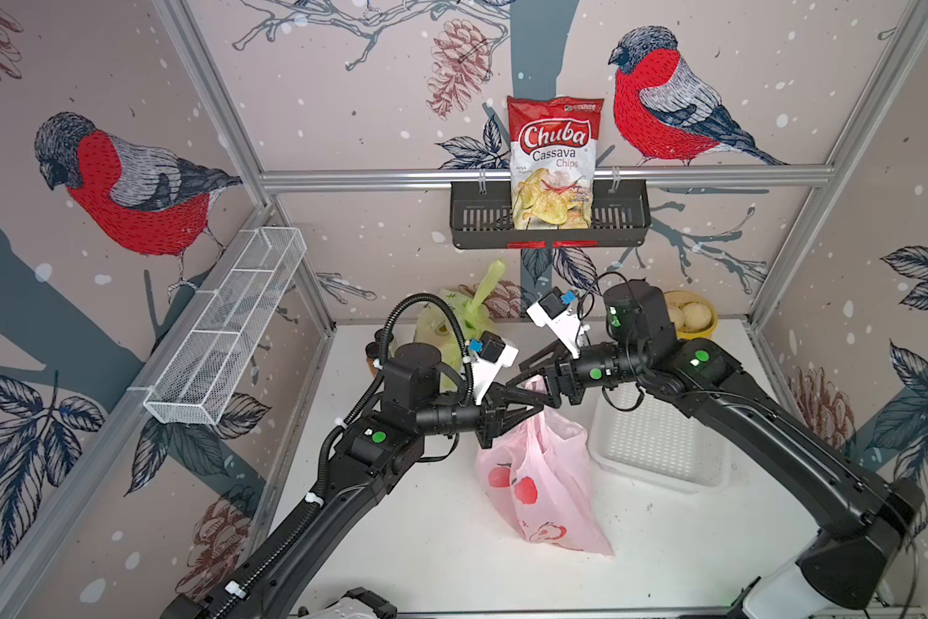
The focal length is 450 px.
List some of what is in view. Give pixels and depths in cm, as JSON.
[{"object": "Chuba cassava chips bag", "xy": [551, 181], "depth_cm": 86.6}]
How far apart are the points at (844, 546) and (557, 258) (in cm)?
87.4
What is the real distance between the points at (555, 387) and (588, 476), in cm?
23.1
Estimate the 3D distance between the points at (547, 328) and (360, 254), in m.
0.717
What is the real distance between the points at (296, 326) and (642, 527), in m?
0.940
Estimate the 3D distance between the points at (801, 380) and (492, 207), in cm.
84.6
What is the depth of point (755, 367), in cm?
115.1
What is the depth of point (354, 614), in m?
0.611
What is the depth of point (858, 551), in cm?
41.1
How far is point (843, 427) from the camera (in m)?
0.959
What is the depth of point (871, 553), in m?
0.400
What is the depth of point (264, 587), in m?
0.410
